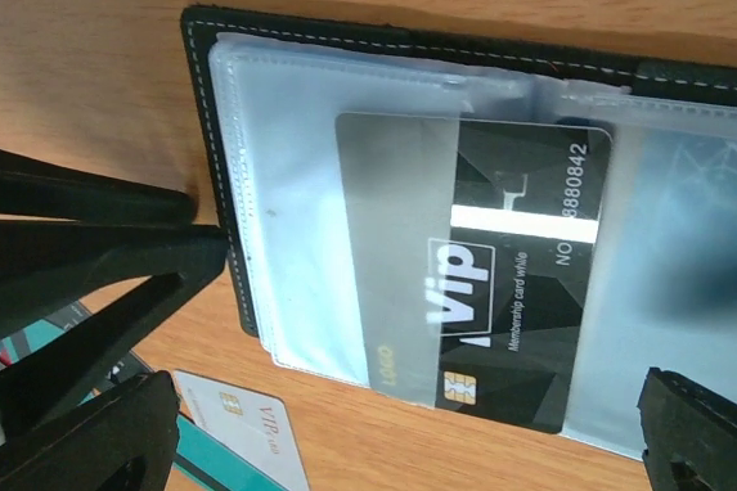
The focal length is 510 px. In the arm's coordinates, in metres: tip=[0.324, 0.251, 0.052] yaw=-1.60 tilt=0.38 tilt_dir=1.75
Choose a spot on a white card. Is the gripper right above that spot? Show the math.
White card: pixel (246, 419)
Going straight down, the gripper lands at: (454, 303)
Gap right in the image ≈ -0.088 m
Gap up in the image ≈ -0.098 m
Image right, in the arm's axes = (cos(yaw), sin(yaw)) = (cos(-1.60), sin(-1.60)) = (-0.029, -1.000)
Image up, in the arm's axes = (-sin(yaw), cos(yaw)) = (1.000, -0.029)
Move = gap right × image right + gap up × image up = -0.088 × (-0.029, -1.000) + (-0.098) × (1.000, -0.029) = (-0.095, 0.091) m
Goal = tip + move = (0.324, 0.251) + (-0.095, 0.091) = (0.229, 0.342) m
Length of the move = √((-0.095)² + 0.091²) = 0.132 m
Lined up (within 0.02 m)? 0.132 ≥ 0.02, so no
